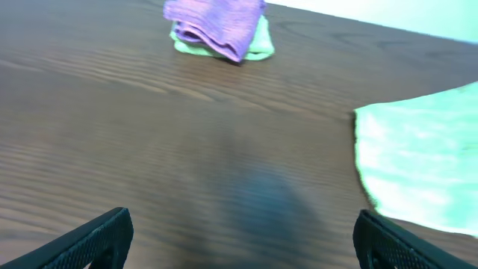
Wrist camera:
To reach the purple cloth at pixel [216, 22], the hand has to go left.
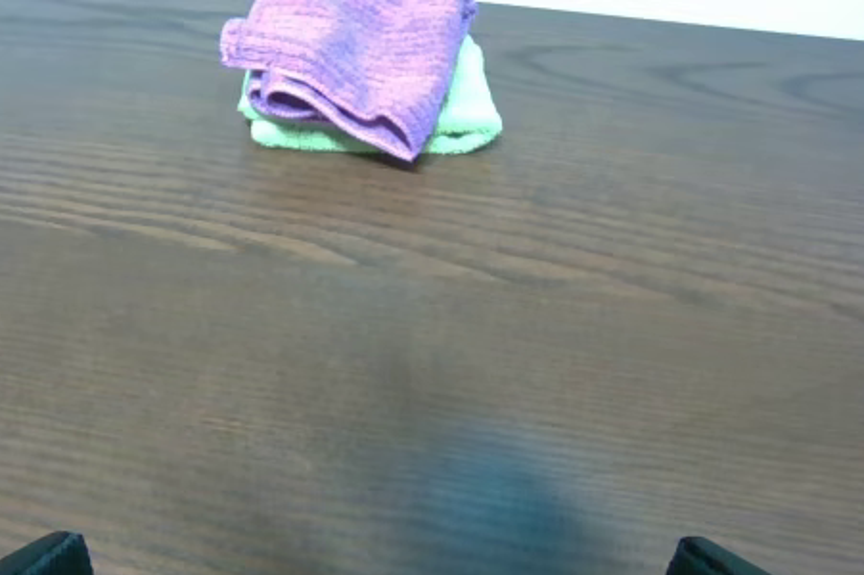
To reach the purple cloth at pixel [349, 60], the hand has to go left.
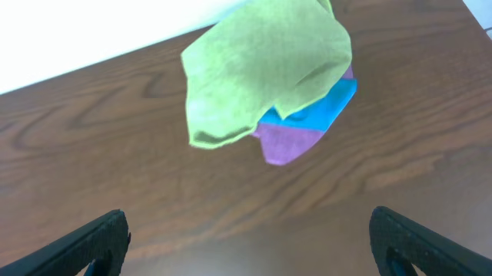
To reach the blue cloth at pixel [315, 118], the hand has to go right.
